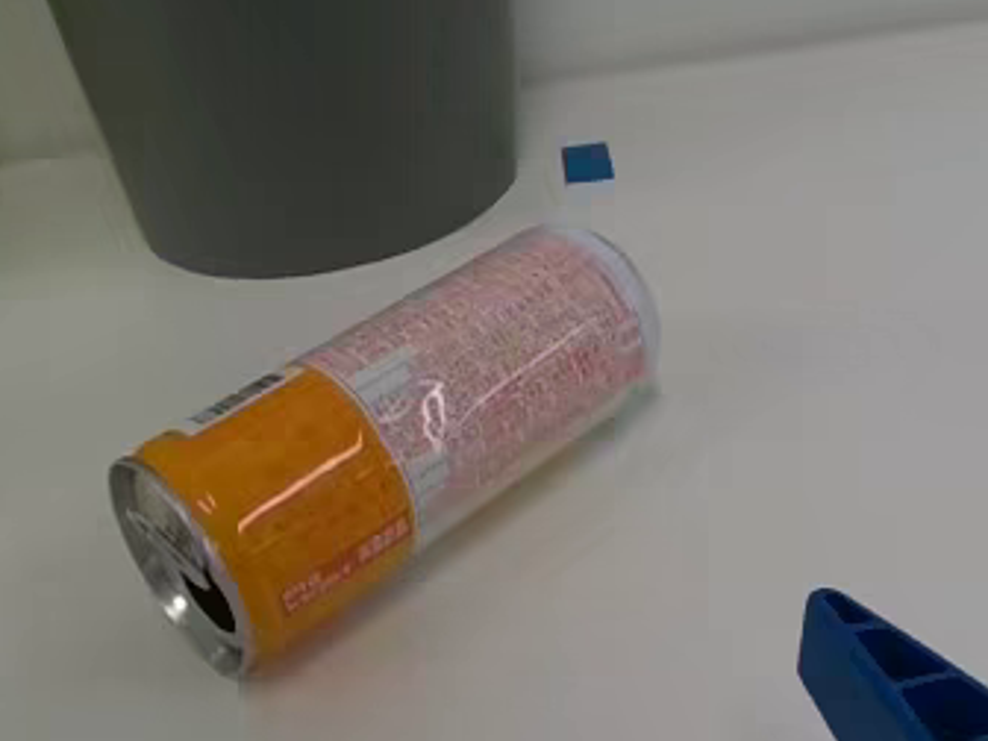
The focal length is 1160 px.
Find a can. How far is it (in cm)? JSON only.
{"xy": [248, 524], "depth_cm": 22.7}
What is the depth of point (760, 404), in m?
0.306
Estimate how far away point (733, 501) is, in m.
0.274
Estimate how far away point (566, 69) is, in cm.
55.7
